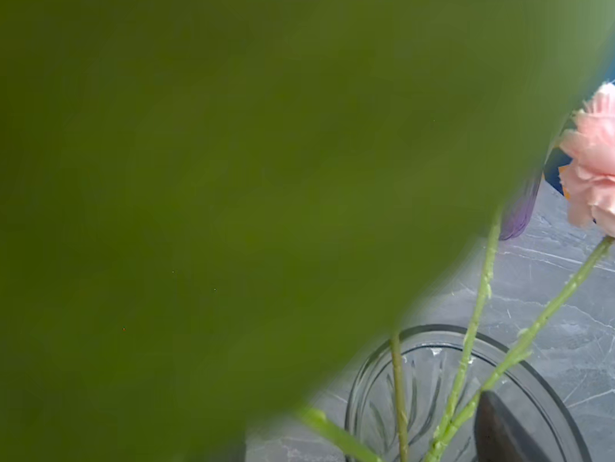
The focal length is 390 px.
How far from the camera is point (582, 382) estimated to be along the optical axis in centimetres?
40.3

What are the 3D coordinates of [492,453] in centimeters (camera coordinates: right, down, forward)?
(4.1, 4.6, 8.4)

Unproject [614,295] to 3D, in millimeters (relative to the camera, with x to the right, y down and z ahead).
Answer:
(429, 85, 492)

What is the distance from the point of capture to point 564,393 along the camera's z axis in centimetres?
39.4

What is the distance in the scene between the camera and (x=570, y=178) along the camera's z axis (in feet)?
0.49

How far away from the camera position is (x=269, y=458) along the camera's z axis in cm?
35.3

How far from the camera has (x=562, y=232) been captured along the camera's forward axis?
1.910ft

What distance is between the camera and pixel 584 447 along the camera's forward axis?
155mm

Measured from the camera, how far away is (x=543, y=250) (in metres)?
0.55

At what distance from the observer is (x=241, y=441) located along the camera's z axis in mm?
84

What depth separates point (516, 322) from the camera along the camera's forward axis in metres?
0.46

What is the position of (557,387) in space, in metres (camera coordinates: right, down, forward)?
(0.271, 0.159, 0.398)
